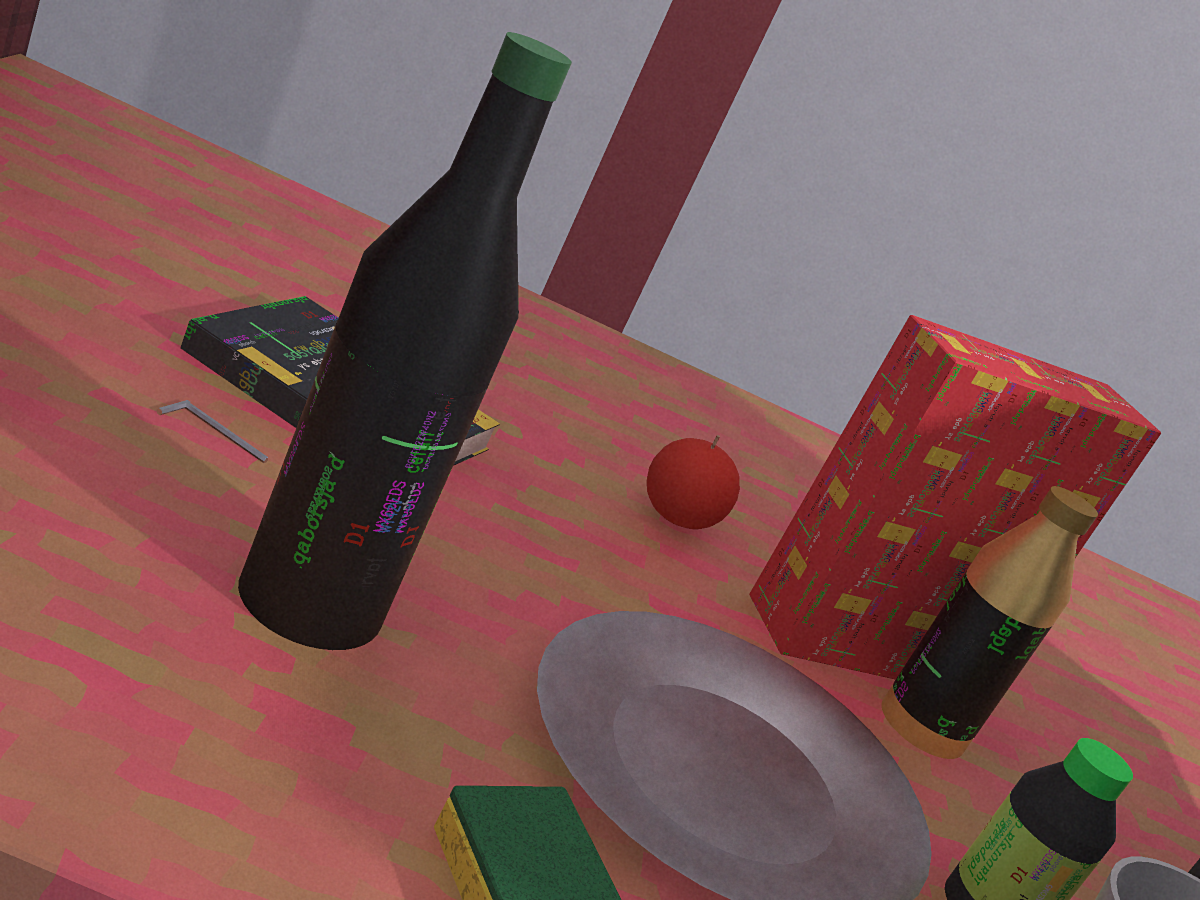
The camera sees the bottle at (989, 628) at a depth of 793 mm.
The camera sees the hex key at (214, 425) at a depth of 800 mm.
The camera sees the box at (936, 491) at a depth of 815 mm.
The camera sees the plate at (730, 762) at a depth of 724 mm.
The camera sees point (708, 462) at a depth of 921 mm.
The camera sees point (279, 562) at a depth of 651 mm.
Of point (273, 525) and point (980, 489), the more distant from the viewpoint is point (980, 489).
